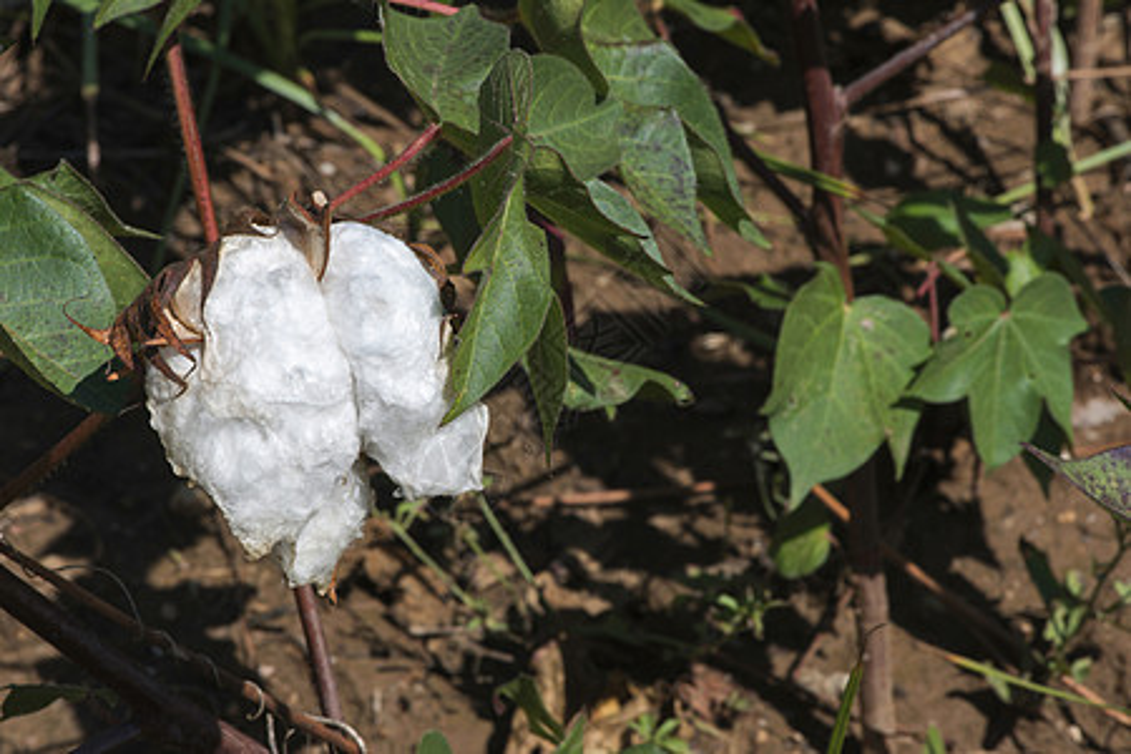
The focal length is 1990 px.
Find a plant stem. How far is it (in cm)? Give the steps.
Position in the image: (192, 142)
Edges: (172, 46), (212, 242)
Apparent size = √((212 - 172)² + (242 - 46)²) = 200 px
Physical size ≈ 4.1 cm
Depth = focal length · physical size / apparent size = 1990 · 4.1 / 200 = 40.8 cm
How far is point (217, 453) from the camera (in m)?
0.334
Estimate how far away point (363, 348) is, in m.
0.339
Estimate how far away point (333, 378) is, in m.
0.334
